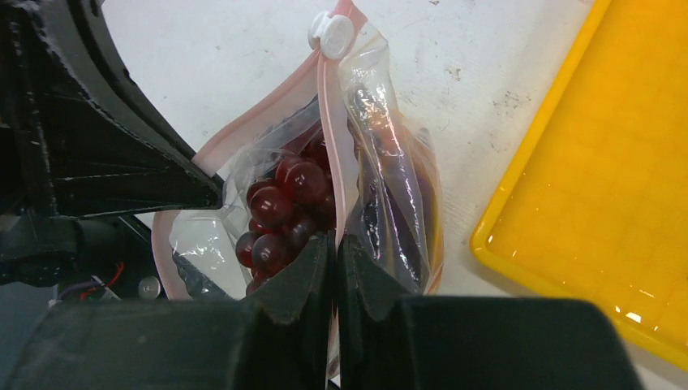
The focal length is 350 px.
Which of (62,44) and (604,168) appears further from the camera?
(604,168)

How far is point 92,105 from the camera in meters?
0.146

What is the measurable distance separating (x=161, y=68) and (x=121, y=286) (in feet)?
0.961

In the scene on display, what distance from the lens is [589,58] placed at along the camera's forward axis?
361mm

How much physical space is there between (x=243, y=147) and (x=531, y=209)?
0.955 ft

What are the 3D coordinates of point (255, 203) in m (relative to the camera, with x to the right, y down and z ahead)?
(-0.043, 0.005, 0.179)

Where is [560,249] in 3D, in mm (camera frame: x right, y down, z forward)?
(211, 53, 336)

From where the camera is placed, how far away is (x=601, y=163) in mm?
341

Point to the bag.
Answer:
(393, 171)

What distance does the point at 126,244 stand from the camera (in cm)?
43.2

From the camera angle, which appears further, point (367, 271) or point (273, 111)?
point (273, 111)

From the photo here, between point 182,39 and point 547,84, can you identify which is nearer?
point 547,84

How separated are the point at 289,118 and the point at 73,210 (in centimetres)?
11.7

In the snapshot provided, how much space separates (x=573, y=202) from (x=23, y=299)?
671mm

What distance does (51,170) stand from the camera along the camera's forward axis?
0.518ft

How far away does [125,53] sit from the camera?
504 millimetres

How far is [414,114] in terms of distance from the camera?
1.290 feet

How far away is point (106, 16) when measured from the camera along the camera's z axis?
0.525 meters
